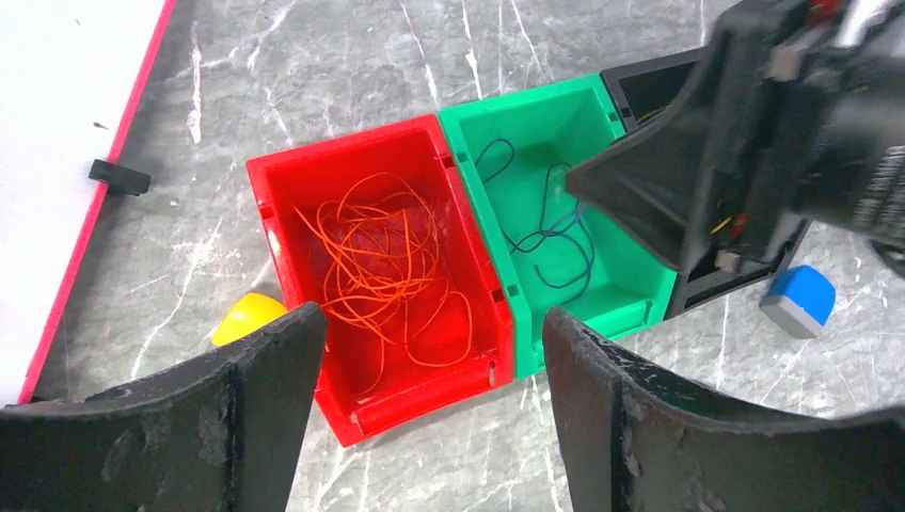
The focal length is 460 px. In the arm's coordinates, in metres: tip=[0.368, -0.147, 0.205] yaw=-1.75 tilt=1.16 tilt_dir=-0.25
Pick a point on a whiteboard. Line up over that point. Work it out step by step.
Whiteboard: pixel (74, 42)
Going straight down, the gripper lands at: (397, 351)
Error right in the image: about -0.210 m
Error up in the image: about 0.176 m
Image right, in the arm's axes = (cos(yaw), sin(yaw)) = (cos(-1.75), sin(-1.75)) = (-0.178, -0.984)
Image up, in the arm's axes = (-sin(yaw), cos(yaw)) = (0.984, -0.178)
Move = error right * image right + error up * image up = -0.210 * (-0.178, -0.984) + 0.176 * (0.984, -0.178) = (0.211, 0.175) m
Target = tip + move = (0.368, -0.147) + (0.211, 0.175) = (0.579, 0.028) m
Distance to move = sqrt(0.211^2 + 0.175^2) = 0.274 m
Lined up before the move (within 0.02 m)? 0.274 >= 0.02, so no
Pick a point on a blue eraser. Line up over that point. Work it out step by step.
Blue eraser: pixel (799, 301)
Going straight down, the gripper lands at: (397, 351)
Error right in the image: about 0.322 m
Error up in the image: about 0.045 m
Image right, in the arm's axes = (cos(yaw), sin(yaw)) = (cos(-1.75), sin(-1.75)) = (-0.178, -0.984)
Image up, in the arm's axes = (-sin(yaw), cos(yaw)) = (0.984, -0.178)
Move = error right * image right + error up * image up = 0.322 * (-0.178, -0.984) + 0.045 * (0.984, -0.178) = (-0.013, -0.325) m
Target = tip + move = (0.368, -0.147) + (-0.013, -0.325) = (0.355, -0.472) m
Distance to move = sqrt((-0.013)^2 + (-0.325)^2) = 0.325 m
Lined up before the move (within 0.02 m)? 0.325 >= 0.02, so no
